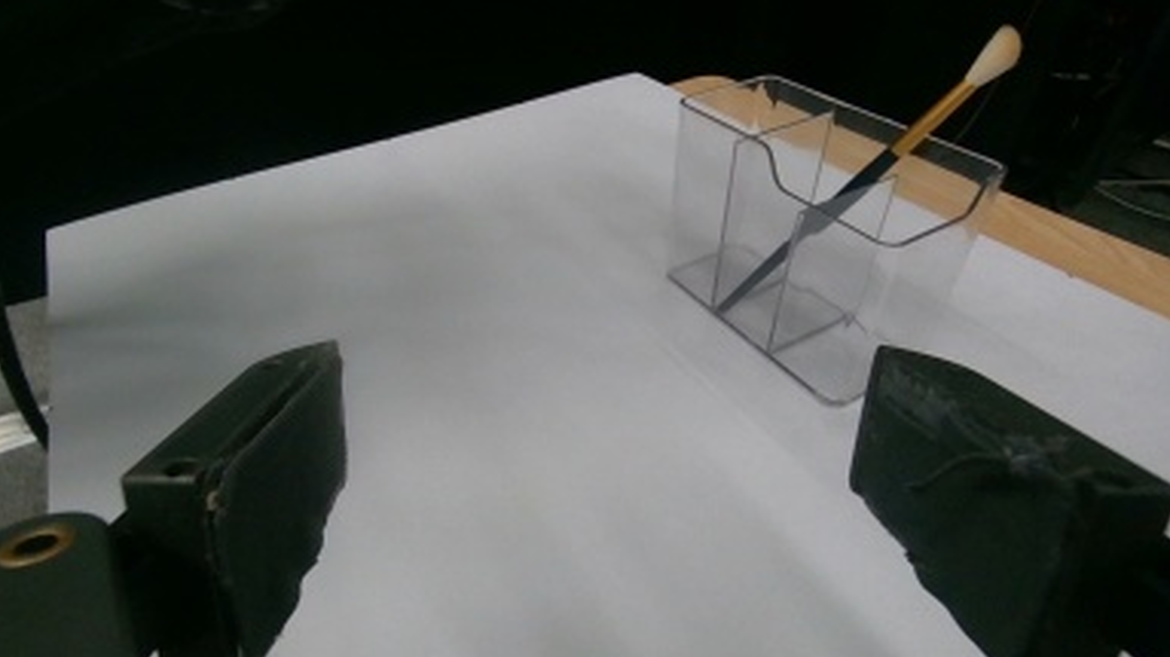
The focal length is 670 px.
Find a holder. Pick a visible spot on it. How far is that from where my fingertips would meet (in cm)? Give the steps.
Where the fingertips would meet: at (586, 389), depth ~ 11.2 cm
Holder: at (869, 245), depth ~ 24.5 cm
Forward = object depth - fingertip depth = 24.5 - 11.2 = 13.3 cm
Right of the fingertips ~ 11.5 cm
Down from the fingertips ~ -4.5 cm
Distance = sqrt(forward**2 + right**2 + down**2) = sqrt(13.3**2 + 11.5**2 + (-4.5)**2) = 18.1 cm
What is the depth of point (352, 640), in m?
0.230
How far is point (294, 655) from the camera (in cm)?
22.8
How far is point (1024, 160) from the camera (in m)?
1.449
